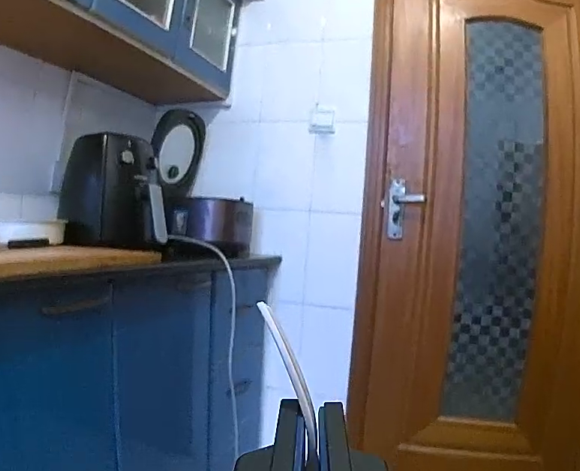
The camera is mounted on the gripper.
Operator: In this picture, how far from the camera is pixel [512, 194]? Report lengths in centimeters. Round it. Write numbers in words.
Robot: one hundred twenty-eight centimetres
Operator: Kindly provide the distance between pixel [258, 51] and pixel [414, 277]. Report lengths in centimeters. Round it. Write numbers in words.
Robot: ninety-four centimetres
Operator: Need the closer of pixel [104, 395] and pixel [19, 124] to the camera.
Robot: pixel [104, 395]
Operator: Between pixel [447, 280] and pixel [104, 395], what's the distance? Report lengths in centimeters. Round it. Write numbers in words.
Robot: one hundred centimetres
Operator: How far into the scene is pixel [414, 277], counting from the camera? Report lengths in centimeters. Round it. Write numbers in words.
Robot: one hundred thirty-five centimetres
